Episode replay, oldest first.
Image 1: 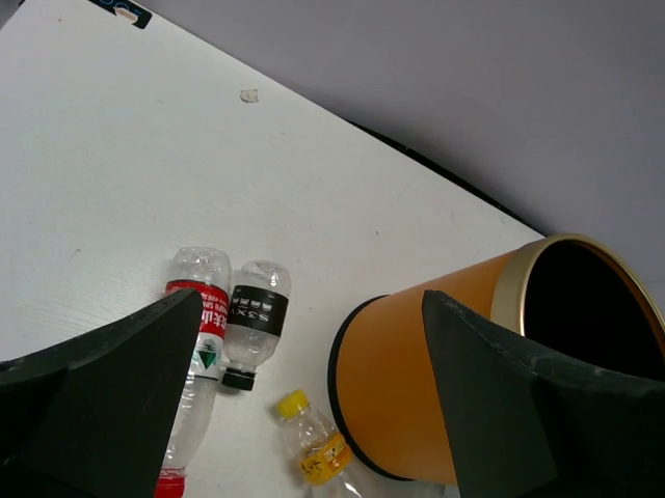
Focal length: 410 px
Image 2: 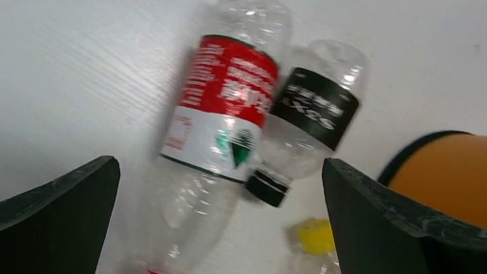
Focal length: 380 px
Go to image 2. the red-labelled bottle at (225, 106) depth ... 241 mm
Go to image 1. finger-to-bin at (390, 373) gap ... 272 mm
